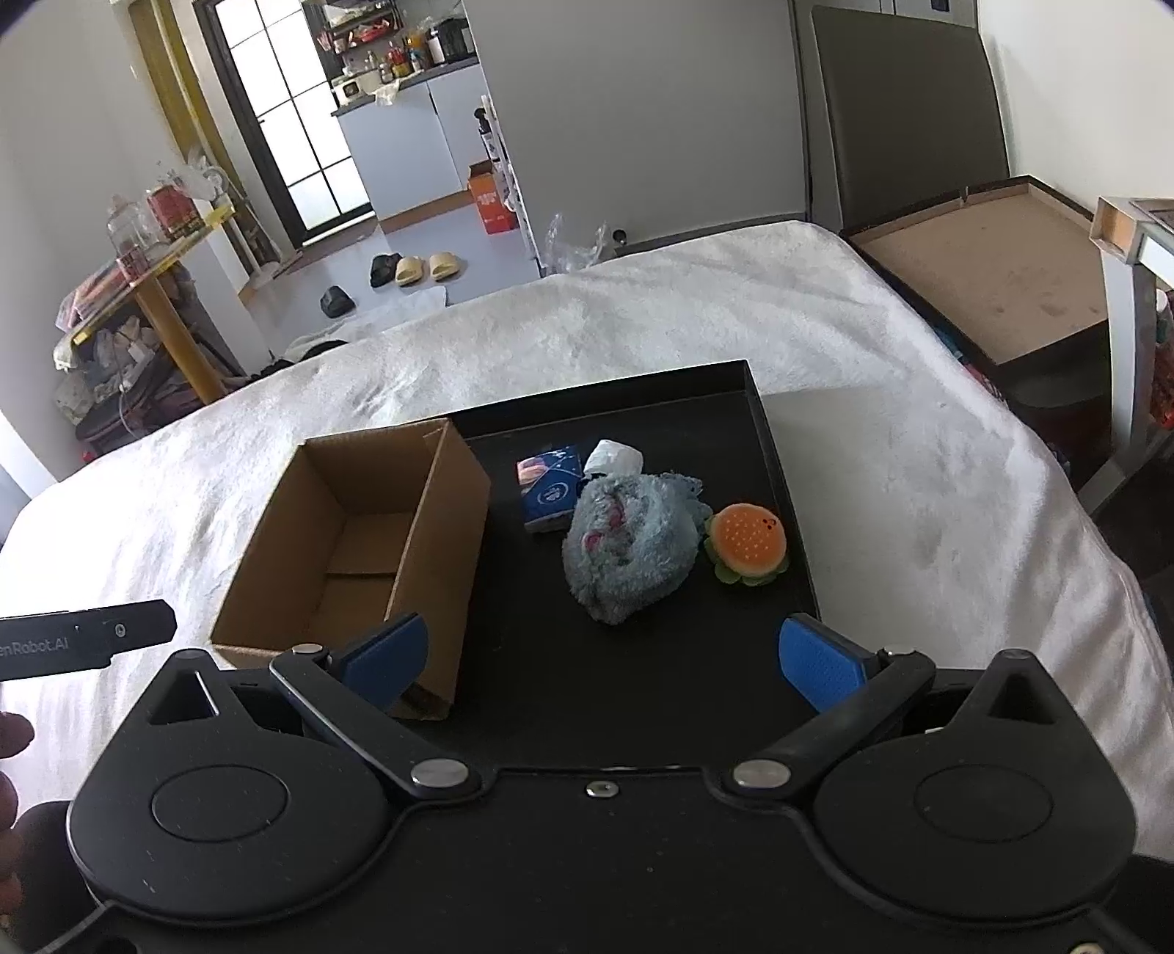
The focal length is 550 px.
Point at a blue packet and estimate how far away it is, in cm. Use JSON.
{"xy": [551, 483], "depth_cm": 38.4}
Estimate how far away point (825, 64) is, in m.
0.509
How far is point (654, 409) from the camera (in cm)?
43.8
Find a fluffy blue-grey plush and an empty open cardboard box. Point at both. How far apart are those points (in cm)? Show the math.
Fluffy blue-grey plush: pixel (630, 543), depth ≈ 29.8 cm
Empty open cardboard box: pixel (352, 543), depth ≈ 39.3 cm
Difference across the image ≈ 21.0 cm
Depth difference = 39.3 - 29.8 = 9.5 cm
Total distance = sqrt(difference across the image^2 + depth difference^2) = sqrt(21.0^2 + 9.5^2) = 23.0 cm
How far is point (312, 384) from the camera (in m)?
0.627
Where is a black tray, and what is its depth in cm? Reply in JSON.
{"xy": [646, 682], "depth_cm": 29.0}
